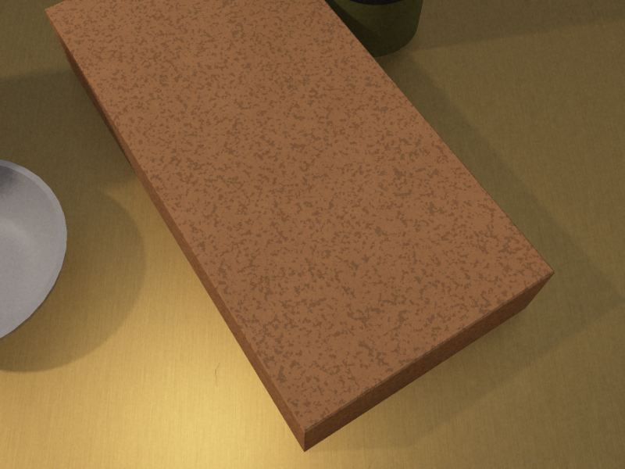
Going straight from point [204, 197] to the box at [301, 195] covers 1.7 inches.
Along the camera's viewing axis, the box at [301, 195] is 11.9 inches out.
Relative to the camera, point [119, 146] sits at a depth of 14.1 inches.
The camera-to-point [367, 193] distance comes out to 12.0 inches.
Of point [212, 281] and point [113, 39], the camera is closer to point [212, 281].
